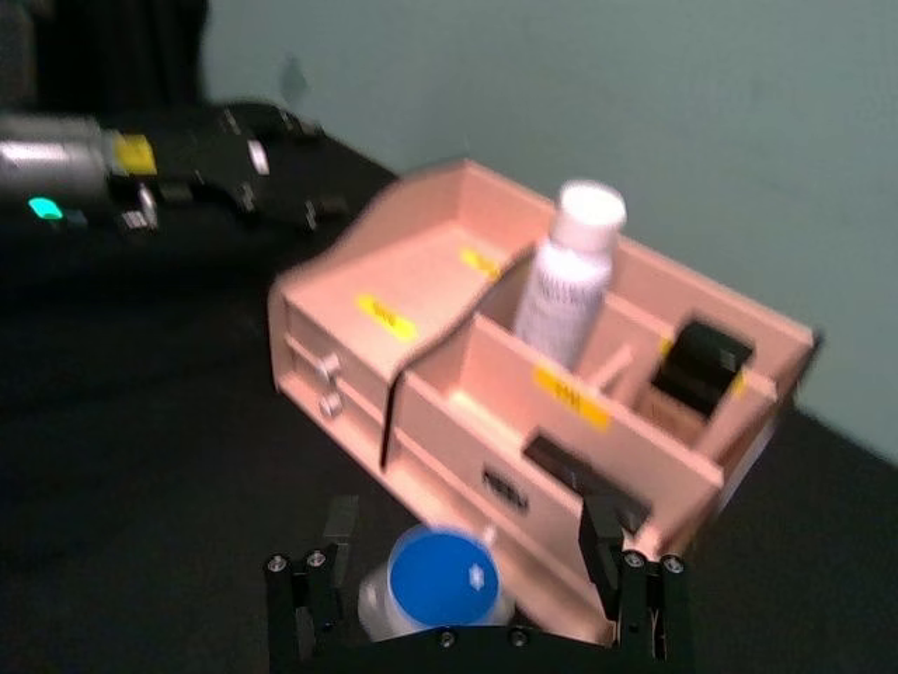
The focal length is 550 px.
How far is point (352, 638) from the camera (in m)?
0.283
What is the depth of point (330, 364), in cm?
34.7
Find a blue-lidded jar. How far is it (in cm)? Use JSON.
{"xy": [430, 582], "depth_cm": 25.7}
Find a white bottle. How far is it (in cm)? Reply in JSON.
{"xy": [570, 278], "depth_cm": 29.0}
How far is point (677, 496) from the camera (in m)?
0.283
